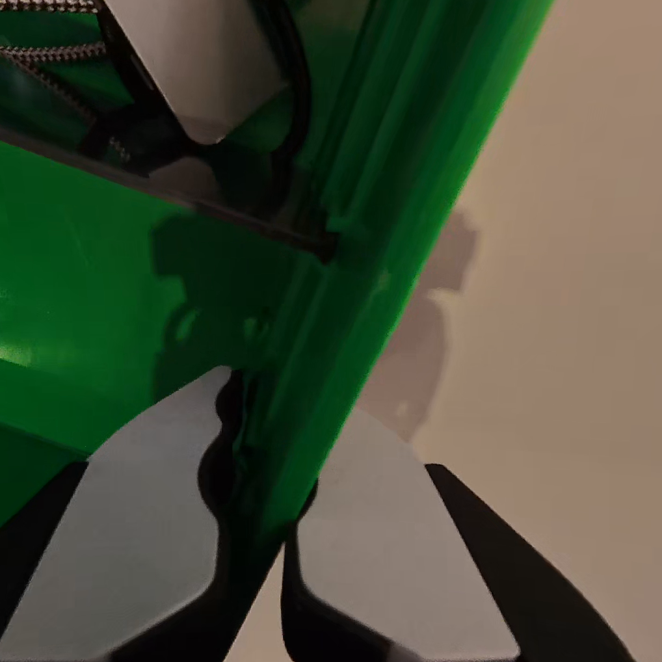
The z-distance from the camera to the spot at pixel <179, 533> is 0.075 m.
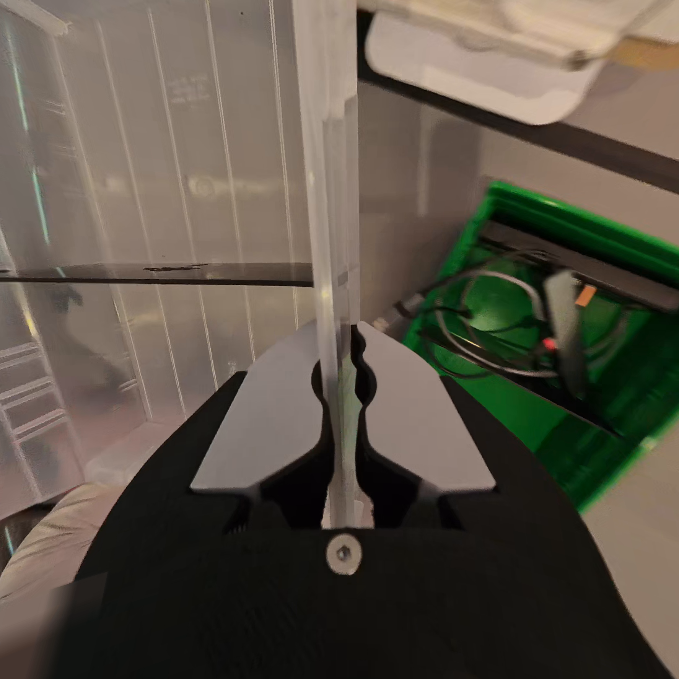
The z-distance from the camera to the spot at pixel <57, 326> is 0.205 m.
